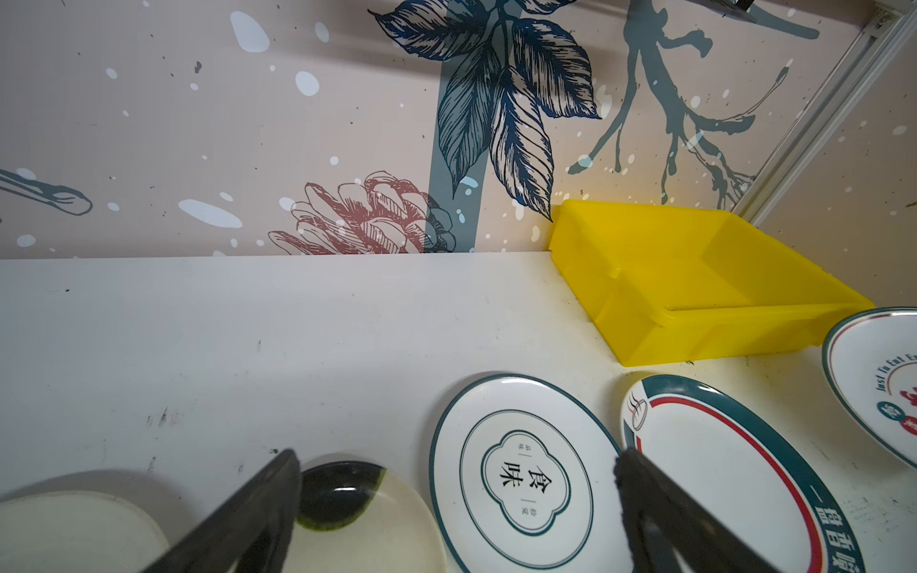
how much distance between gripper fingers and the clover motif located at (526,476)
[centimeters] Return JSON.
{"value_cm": 22.9}
